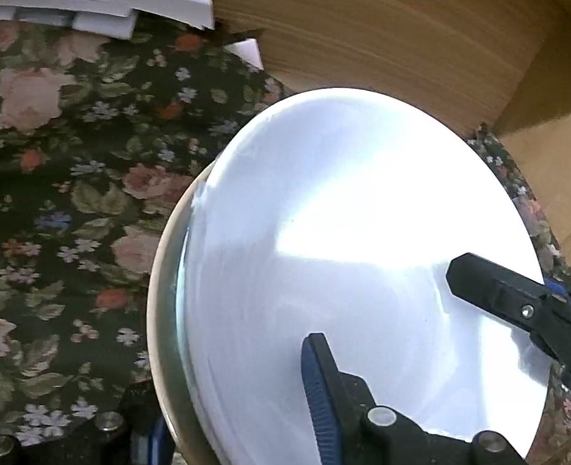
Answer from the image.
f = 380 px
floral tablecloth pixel: column 2, row 225
the tan-rimmed dish at column 164, row 347 camera range: 3.2 inches
